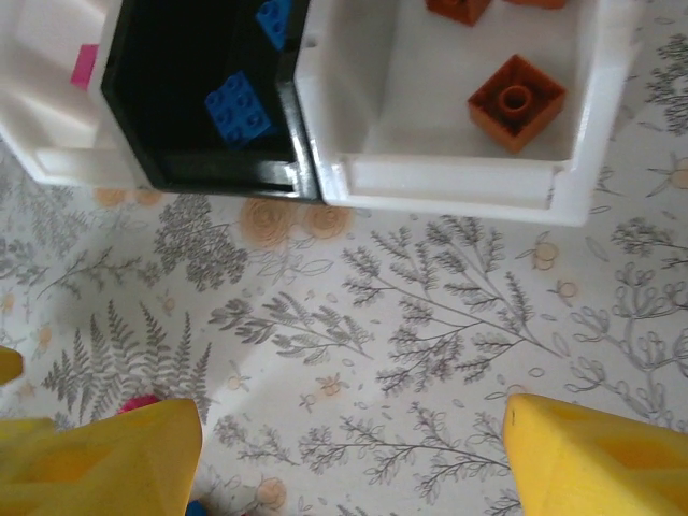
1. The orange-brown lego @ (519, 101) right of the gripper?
Yes.
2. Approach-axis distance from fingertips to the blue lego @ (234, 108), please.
20.5 cm.
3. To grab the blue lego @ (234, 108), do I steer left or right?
Left.
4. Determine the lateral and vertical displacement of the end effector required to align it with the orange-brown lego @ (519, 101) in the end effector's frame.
Right by 8.3 cm, up by 5.5 cm.
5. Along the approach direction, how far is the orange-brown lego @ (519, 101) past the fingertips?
14.4 cm.
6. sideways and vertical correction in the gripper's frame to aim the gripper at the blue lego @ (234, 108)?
Left by 6.9 cm, up by 4.6 cm.
